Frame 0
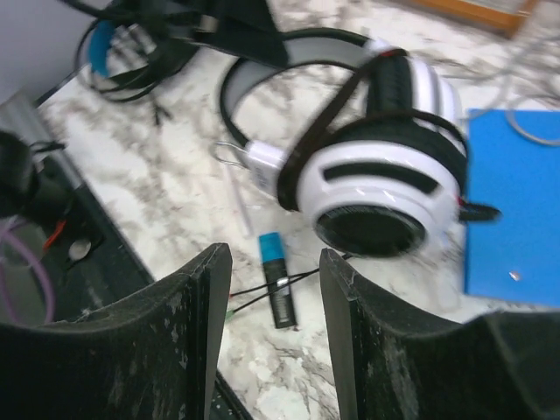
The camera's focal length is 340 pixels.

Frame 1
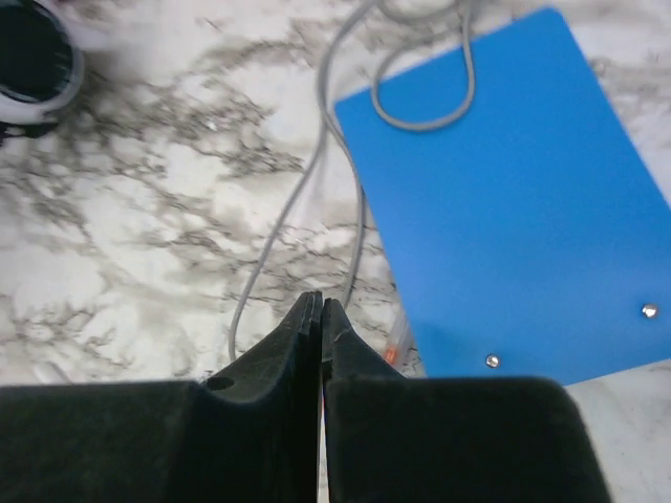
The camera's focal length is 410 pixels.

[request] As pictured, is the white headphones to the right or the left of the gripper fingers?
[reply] Left.
